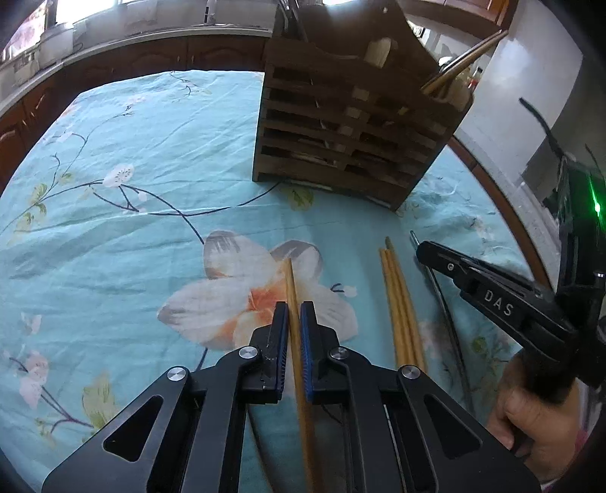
<question>What's the depth of the cloth-covered bench located at column 114, row 235 in this frame?
a. 19.4 cm
b. 12.8 cm</question>
<answer>b</answer>
<question>Say the depth of the spot at pixel column 331, row 99.
a. 8.9 cm
b. 12.7 cm</question>
<answer>b</answer>
<question>I wonder if the spot at pixel column 206, row 251 is further away from the camera than the spot at pixel column 240, row 153.
a. Yes
b. No</question>
<answer>b</answer>
